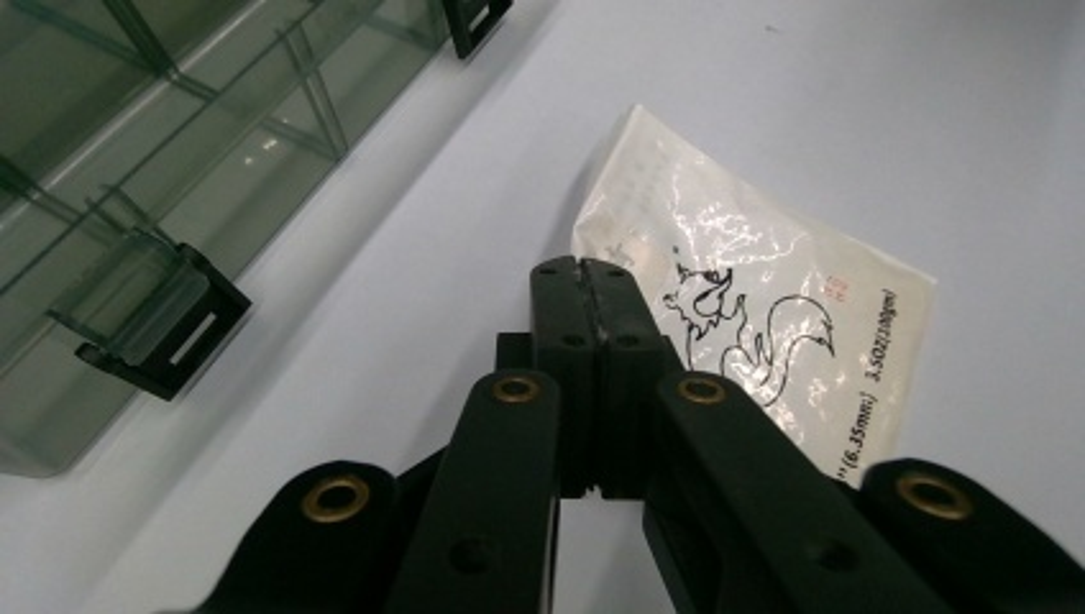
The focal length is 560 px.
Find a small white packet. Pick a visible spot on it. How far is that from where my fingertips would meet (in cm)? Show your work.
Where the fingertips would meet: at (592, 317), depth ≈ 11.2 cm
Small white packet: at (789, 310), depth ≈ 13.4 cm
Ahead = object depth − fingertip depth = 13.4 − 11.2 = 2.2 cm
Right of the fingertips ≈ 5.0 cm
Down from the fingertips ≈ -0.1 cm
Straight-line distance = √(ahead² + right² + down²) = √(2.2² + 5.0² + (-0.1)²) = 5.5 cm
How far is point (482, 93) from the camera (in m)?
0.16
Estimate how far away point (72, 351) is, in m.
0.10
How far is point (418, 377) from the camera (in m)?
0.13
